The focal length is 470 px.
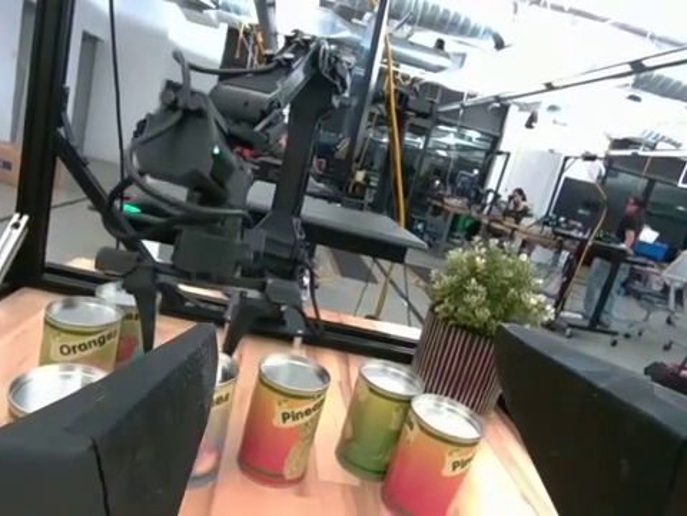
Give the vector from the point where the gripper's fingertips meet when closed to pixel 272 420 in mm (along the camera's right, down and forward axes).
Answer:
(-66, 122, 288)

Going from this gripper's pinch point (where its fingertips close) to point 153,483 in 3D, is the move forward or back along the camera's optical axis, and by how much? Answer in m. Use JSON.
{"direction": "back", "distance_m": 0.038}

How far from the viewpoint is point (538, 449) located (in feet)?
0.300

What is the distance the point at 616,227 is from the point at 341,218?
442.6 centimetres

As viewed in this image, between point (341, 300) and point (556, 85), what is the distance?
11.418 ft

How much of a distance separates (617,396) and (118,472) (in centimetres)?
7.3

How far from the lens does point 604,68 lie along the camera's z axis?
4.521 m

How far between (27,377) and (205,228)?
0.172 m

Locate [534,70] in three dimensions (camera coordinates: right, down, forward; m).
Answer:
(2.040, -1.999, 5.045)

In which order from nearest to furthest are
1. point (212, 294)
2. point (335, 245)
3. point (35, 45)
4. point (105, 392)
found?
point (105, 392), point (35, 45), point (212, 294), point (335, 245)

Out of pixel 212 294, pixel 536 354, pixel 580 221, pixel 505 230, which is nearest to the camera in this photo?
pixel 536 354

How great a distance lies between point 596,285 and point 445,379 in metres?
4.664

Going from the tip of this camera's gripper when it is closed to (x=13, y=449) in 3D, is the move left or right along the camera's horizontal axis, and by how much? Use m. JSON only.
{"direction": "left", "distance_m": 0.037}

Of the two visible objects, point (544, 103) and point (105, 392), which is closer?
point (105, 392)

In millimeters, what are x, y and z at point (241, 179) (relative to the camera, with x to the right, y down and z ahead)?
(-96, -73, 430)

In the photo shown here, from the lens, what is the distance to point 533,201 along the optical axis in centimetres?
537.6

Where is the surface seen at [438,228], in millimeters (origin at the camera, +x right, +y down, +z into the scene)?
(1092, -338, 5414)

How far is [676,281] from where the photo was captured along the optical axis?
4.975 meters

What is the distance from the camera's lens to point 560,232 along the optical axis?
439.2 cm

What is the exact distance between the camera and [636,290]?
5.167 metres

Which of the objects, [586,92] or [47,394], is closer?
[47,394]

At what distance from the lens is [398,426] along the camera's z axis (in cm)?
43.9

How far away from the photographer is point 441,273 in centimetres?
65.9

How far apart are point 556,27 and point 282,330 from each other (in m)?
5.034

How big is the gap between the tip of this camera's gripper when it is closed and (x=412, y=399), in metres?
0.341

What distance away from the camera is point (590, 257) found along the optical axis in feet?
14.360
